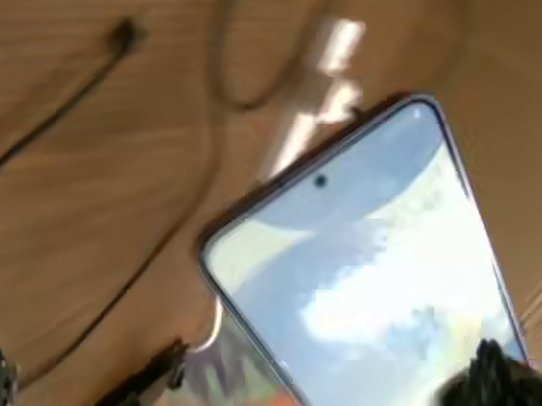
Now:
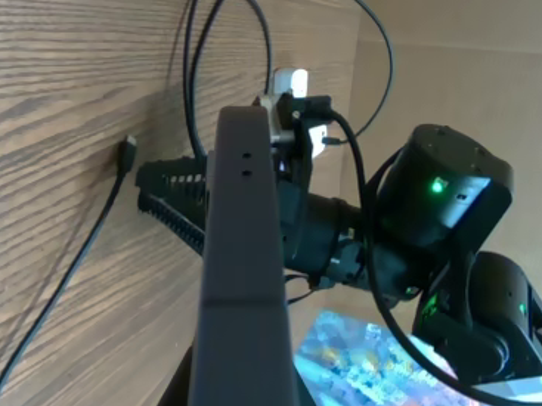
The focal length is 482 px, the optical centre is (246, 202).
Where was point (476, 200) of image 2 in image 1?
moved
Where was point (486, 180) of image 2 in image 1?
moved
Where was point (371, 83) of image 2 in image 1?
[412, 70]
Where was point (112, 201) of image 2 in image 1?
[94, 87]
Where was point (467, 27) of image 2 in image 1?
[534, 47]
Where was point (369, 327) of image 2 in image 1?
hidden
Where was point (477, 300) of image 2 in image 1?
moved
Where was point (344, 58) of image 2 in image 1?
[397, 32]
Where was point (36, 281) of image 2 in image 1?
out of view
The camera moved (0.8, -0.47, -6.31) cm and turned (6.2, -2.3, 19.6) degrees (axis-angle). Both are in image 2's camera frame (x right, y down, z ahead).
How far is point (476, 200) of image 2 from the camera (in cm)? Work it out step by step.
Same point in image 1: it moved, so can't triangulate
Depth by eye ≈ 28.5 cm
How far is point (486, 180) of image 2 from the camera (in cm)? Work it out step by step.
Same point in image 1: it moved, so can't triangulate
Depth by eye ≈ 27.8 cm
